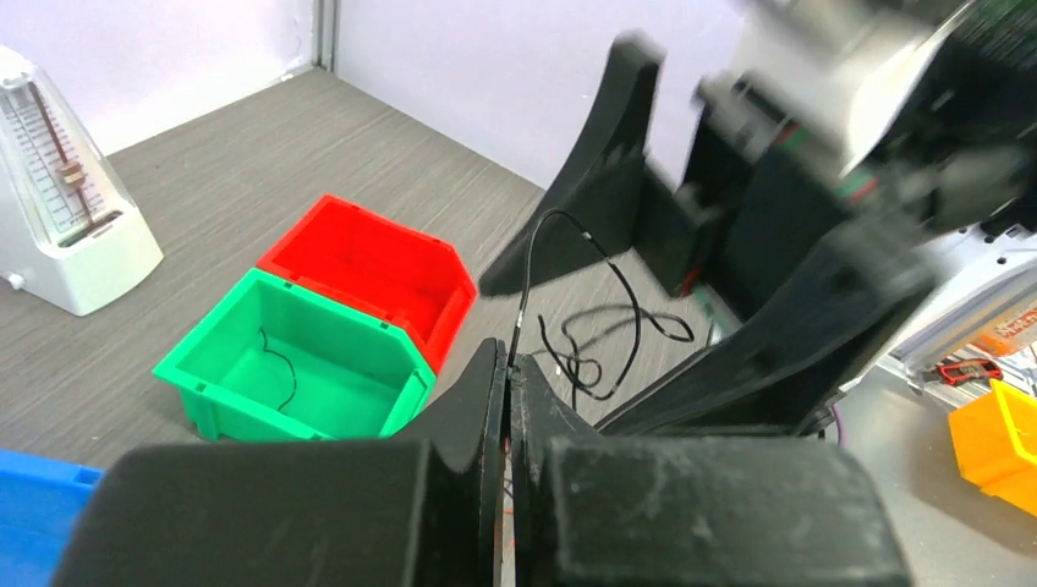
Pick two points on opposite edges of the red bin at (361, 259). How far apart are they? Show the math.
Real size ≈ 18.2 cm
Opposite edges: (297, 222), (462, 320)
Apparent size = √((462 - 297)² + (320 - 222)²) = 192 px
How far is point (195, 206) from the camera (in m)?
0.572
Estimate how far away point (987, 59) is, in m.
0.163
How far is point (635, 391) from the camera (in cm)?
58.6
